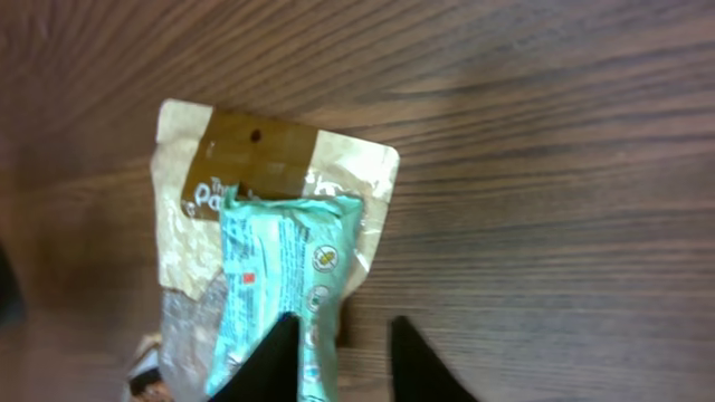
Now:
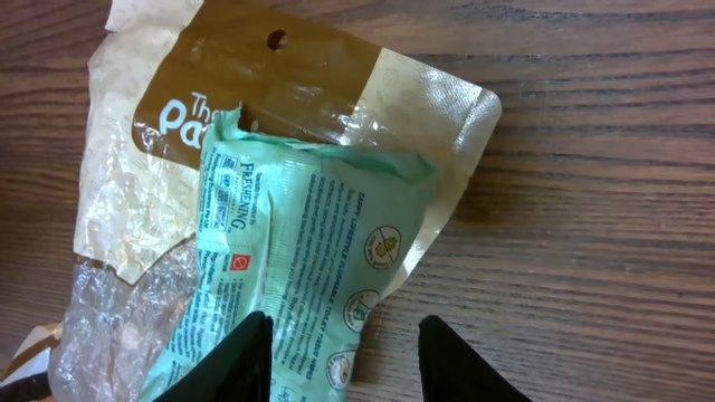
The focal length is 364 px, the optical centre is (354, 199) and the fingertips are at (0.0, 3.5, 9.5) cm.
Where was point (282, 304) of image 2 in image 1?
[280, 300]
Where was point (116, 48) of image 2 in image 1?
[165, 156]
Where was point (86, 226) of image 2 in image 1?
[165, 268]
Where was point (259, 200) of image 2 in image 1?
[254, 240]
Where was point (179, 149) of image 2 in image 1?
[209, 213]
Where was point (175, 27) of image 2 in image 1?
[196, 137]
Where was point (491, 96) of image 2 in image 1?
[390, 150]
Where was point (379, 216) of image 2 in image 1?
[319, 240]
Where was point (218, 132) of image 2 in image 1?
[226, 203]
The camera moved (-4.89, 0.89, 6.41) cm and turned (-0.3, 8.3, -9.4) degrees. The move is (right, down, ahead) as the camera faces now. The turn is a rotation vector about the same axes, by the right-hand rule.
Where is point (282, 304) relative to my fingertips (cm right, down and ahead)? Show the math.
In image 1: (280, 300)
Lens distortion: small
With the camera's turn undone = (280, 300) rotated by (0.3, -8.3, 9.4) degrees = (207, 284)
Shift in x = 207 - 282 = -75 px
Pixels from centre = 207 - 354 = -147 px
Depth = (focal length · move right - pixels from centre · move ahead) / shift = (364 · (-4.89) - (-147) · 6.41) / (-75) = (-1779.96 - (-942.27)) / (-75) = -837.69 / (-75) = 11.2 cm
Right of the camera = (x - centre x) · depth / focal length = (282 - 354) · 11.2 / 364 = -2.2 cm
Down from the camera = (y - centre y) · depth / focal length = (304 - 199) · 11.2 / 364 = 3.2 cm
From the fingertips = (right, down, depth) - fingertips = (-2.2, 3.2, 11.2) - (0.0, 3.5, 9.5) = (-2.2, -0.3, 1.7) cm
Between the fingers? no
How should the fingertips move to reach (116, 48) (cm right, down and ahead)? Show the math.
In image 1: (165, 156)
Lens distortion: small
With the camera's turn undone = (165, 156) rotated by (0.3, -8.3, 9.4) degrees = (103, 112)
Shift in y = 112 - 48 = 64 px
Pixels from centre = 112 - 199 = -87 px
Depth = (focal length · move down - pixels from centre · move ahead) / shift = (364 · 0.89 - (-87) · 6.41) / 64 = (323.96 - (-557.67)) / 64 = 881.63 / 64 = 13.8 cm
Right of the camera = (x - centre x) · depth / focal length = (116 - 354) · 13.8 / 364 = -9.0 cm
Down from the camera = (y - centre y) · depth / focal length = (48 - 199) · 13.8 / 364 = -5.7 cm
From the fingertips = (right, down, depth) - fingertips = (-9.0, -5.7, 13.8) - (0.0, 3.5, 9.5) = (-9.0, -9.2, 4.3) cm
Between the fingers? no
